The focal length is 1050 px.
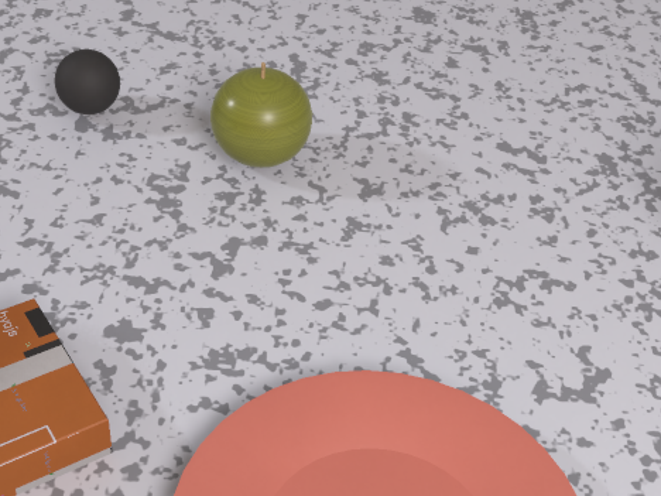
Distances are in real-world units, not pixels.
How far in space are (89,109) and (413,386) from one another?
30.0cm

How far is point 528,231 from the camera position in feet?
2.121

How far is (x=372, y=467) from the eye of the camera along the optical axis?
1.647 feet

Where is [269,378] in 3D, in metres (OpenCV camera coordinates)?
(-0.032, 0.068, 0.544)

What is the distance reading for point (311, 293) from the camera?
59.3 cm

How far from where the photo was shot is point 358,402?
521 mm

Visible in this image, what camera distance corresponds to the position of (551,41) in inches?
32.11

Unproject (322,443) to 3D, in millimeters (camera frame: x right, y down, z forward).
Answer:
(-4, 95, 507)

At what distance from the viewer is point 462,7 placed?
845 mm

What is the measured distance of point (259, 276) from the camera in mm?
600

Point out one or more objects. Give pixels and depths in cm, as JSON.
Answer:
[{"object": "box", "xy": [2, 406], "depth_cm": 48.4}]

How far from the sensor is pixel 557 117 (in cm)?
73.9
